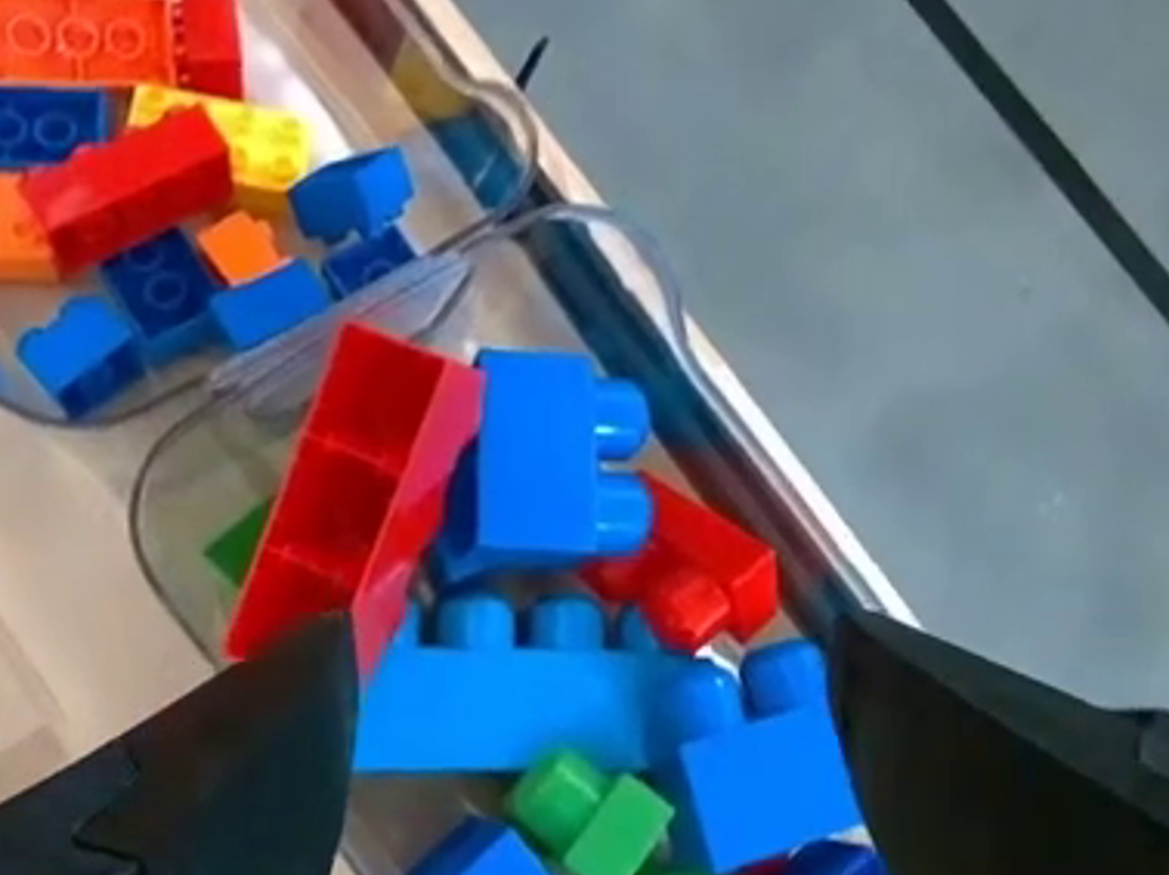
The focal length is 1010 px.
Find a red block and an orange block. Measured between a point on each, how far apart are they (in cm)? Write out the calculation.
Red block: pixel (143, 180), depth ≈ 31.8 cm
Orange block: pixel (1, 245), depth ≈ 33.8 cm
Difference in the image plane ≈ 5.8 cm
Depth difference = 33.8 − 31.8 = 2.0 cm
Total distance = √(difference in the image plane² + depth difference²) = √(5.8² + 2.0²) = 6.1 cm
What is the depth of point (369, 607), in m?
0.27
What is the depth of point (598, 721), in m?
0.32
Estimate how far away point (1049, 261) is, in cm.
163.5
